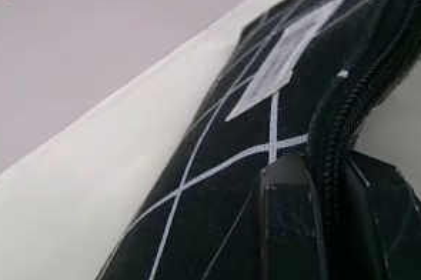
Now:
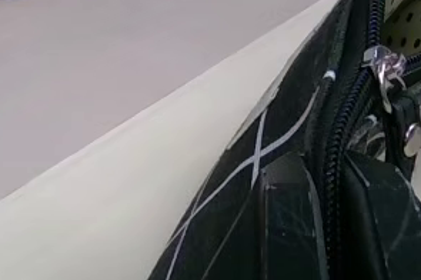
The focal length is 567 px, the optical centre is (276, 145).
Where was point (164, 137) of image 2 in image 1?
[208, 69]
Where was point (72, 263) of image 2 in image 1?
[130, 191]
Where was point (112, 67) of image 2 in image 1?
[146, 7]
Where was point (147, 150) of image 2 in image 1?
[192, 82]
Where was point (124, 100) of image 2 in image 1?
[163, 37]
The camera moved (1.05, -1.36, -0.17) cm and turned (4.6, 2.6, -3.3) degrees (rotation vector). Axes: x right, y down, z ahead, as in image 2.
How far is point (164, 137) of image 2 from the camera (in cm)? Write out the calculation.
Match in image 1: (208, 69)
Lens distortion: small
With the camera's turn undone = (208, 69) rotated by (-4.6, -2.6, 3.3) degrees = (186, 110)
Disparity in y = 110 - 137 = -27 px
Pixels from centre = 110 - 145 = -35 px
Depth = (focal length * move down - pixels from centre * move ahead) / disparity = (567 * (-1.36) - (-35) * (-0.17)) / (-27) = (-771.12 - 5.95) / (-27) = -777.07 / (-27) = 28.8 cm
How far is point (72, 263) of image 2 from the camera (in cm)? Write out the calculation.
Match in image 1: (130, 191)
Lens distortion: small
With the camera's turn undone = (130, 191) rotated by (-4.6, -2.6, 3.3) degrees = (97, 229)
Disparity in y = 229 - 263 = -34 px
Pixels from centre = 229 - 145 = 84 px
Depth = (focal length * move down - pixels from centre * move ahead) / disparity = (567 * (-1.36) - 84 * (-0.17)) / (-34) = (-771.12 - (-14.28)) / (-34) = -756.84 / (-34) = 22.3 cm
